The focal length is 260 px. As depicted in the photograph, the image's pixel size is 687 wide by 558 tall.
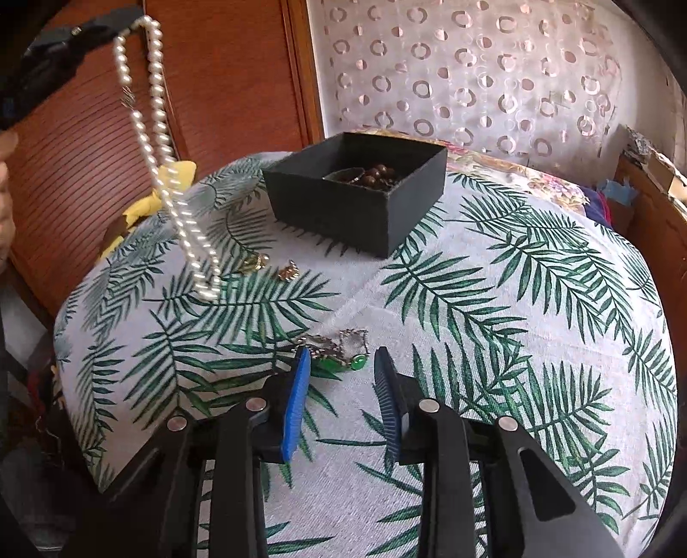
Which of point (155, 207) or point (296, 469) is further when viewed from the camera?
point (155, 207)

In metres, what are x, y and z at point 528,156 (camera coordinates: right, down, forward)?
(1.355, -0.970, 1.381)

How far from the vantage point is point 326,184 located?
17.8 cm

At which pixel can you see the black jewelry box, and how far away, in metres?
(356, 193), 0.168 metres

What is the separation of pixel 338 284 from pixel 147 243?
0.911 ft

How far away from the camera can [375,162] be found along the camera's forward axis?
267 mm

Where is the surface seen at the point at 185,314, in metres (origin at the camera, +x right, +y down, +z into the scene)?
(-0.123, 0.020, 0.182)

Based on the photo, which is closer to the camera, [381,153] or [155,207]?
[381,153]

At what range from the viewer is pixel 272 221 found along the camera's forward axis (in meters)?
0.255

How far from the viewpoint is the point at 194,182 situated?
2.649ft

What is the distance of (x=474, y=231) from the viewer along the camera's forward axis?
21.1 cm

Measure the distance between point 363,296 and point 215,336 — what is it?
105 mm

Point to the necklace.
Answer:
(165, 142)

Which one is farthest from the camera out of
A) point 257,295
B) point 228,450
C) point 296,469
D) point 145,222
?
point 145,222

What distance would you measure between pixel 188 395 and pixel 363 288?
0.136 m

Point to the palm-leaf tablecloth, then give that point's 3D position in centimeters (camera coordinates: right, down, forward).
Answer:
(493, 322), at (9.5, 2.1, 14.7)

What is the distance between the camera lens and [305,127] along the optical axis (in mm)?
1209

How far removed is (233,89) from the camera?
2.502ft

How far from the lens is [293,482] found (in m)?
0.100

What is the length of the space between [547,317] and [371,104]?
7.231ft
